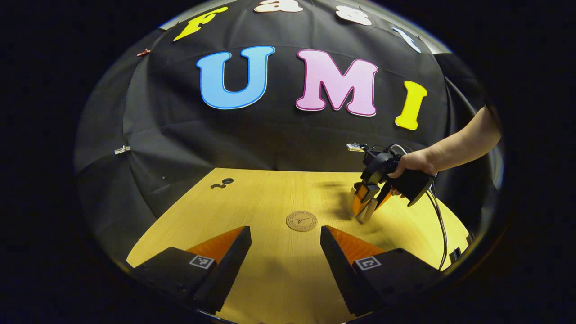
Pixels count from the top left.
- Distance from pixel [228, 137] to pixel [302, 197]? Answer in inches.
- About 16.3 in.
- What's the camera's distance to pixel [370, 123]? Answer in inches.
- Around 21.4 in.
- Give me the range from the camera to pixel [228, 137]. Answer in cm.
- The depth is 57.2 cm.
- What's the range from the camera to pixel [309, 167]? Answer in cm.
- Depth: 67.1 cm.
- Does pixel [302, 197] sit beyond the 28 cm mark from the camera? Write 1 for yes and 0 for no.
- 1
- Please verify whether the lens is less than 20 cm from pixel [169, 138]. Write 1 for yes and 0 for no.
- 0
